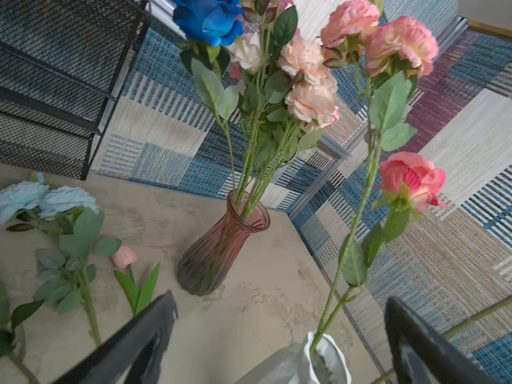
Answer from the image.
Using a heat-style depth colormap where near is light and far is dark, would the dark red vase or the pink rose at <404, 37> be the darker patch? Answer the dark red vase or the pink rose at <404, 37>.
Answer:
the dark red vase
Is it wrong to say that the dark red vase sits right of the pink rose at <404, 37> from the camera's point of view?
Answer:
yes
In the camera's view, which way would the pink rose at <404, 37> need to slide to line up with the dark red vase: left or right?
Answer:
left
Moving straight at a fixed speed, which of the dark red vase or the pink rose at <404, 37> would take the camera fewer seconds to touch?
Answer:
the pink rose
